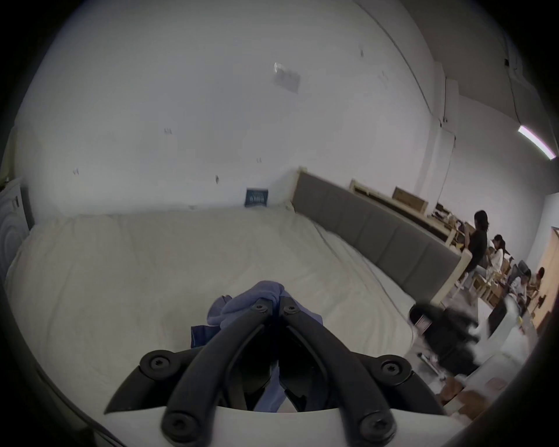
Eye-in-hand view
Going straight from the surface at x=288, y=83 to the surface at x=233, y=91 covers three hundred thirty-nine millimetres.
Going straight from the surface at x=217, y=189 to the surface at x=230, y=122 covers three hundred ninety millimetres.
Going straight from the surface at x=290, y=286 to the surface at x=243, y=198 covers six hundred forty-six millimetres.
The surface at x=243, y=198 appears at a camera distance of one thousand twelve millimetres.
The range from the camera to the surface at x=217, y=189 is nine hundred ten millimetres.
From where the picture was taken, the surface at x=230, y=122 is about seven hundred fifty-three millimetres away.
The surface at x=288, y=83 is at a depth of seven hundred fifty-four millimetres.
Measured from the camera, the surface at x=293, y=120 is eight hundred eighty-five millimetres away.
